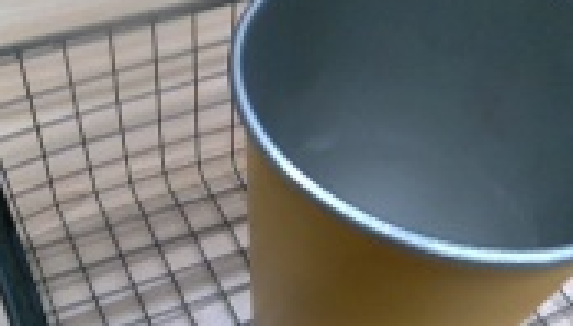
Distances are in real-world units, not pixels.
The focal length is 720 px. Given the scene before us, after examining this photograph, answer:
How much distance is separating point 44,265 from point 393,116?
4.90 inches

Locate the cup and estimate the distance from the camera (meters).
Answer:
(419, 205), 0.189 meters

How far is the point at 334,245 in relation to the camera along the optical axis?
12.0 centimetres

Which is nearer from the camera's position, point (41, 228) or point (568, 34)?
point (568, 34)

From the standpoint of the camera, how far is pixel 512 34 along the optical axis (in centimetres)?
16.6

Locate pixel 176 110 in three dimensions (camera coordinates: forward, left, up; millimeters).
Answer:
(284, 44, 21)

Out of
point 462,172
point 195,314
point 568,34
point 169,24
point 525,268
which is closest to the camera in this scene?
point 525,268

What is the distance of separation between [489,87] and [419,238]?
2.97 inches

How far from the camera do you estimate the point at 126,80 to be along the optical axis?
0.963ft

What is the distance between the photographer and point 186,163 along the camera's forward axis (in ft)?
0.875

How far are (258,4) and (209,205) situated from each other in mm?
123

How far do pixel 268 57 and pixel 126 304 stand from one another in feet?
0.356

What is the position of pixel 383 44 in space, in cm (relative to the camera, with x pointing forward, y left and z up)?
(17.4, -2.3, 2.8)

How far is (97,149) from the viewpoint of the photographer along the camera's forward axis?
0.267 meters

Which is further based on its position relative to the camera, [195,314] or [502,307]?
[195,314]

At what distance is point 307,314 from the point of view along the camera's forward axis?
14.6 centimetres

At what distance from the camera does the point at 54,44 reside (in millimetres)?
192

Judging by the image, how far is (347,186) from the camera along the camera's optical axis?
0.608 feet
